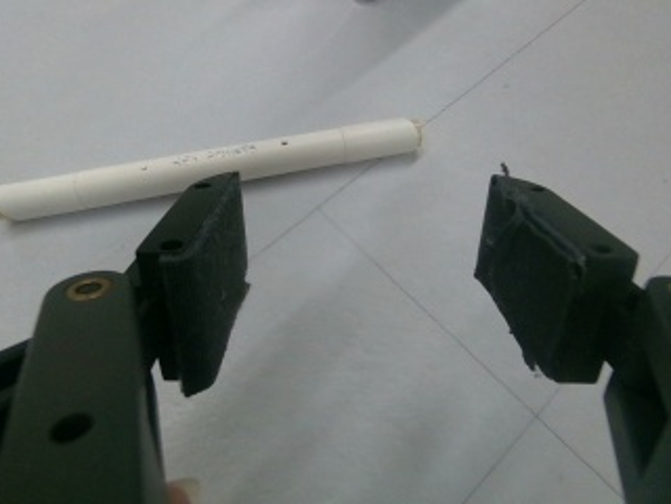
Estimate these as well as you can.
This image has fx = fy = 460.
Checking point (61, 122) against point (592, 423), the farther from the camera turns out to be point (61, 122).
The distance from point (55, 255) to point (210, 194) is 8.6 centimeters.
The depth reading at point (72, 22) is 19.9 centimeters.
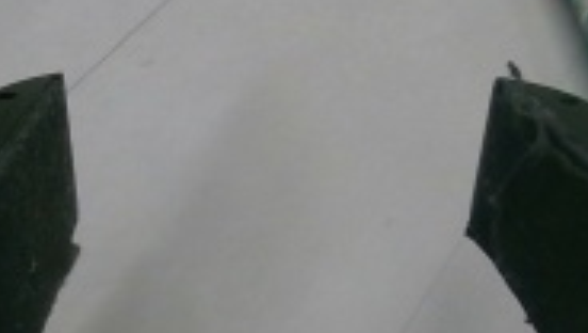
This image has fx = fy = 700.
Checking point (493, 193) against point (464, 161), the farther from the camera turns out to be point (464, 161).
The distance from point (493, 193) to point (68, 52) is 10.3 centimeters.
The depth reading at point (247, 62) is 17.0 centimeters.
